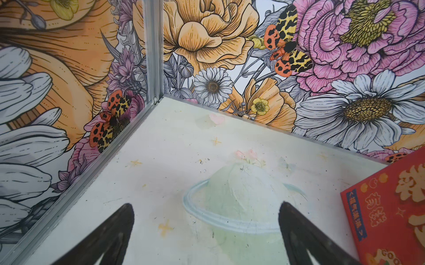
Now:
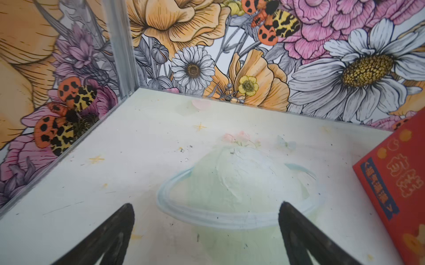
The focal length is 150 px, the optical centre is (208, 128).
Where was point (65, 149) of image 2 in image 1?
[106, 147]
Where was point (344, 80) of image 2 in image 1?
[346, 114]
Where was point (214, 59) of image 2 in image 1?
[232, 81]
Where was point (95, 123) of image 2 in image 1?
[127, 126]
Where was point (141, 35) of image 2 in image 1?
[172, 52]
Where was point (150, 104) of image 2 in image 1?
[174, 114]
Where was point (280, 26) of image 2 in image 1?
[295, 62]
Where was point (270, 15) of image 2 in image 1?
[288, 52]
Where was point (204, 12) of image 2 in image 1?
[230, 42]
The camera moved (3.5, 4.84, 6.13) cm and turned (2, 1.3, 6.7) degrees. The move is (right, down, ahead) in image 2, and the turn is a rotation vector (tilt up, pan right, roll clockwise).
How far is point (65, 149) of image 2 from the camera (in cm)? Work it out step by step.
Same point in image 1: (106, 147)
Lens distortion: small
Corrected for the turn = (106, 147) rotated by (-2, -1.3, -6.7) degrees = (104, 165)
Parallax in x = 104 - 65 = 39 px
Pixels from centre = 104 - 208 = -104 px
Depth = (focal length * move right - pixels from centre * move ahead) / parallax = (150 * 3.5 - (-104) * 6.13) / 39 = (525 - (-637.52)) / 39 = 1162.52 / 39 = 29.8 cm
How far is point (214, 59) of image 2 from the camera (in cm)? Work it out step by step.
Same point in image 1: (232, 81)
Lens distortion: small, but non-square pixels can throw off triangulation
Depth by eye ≈ 41.5 cm
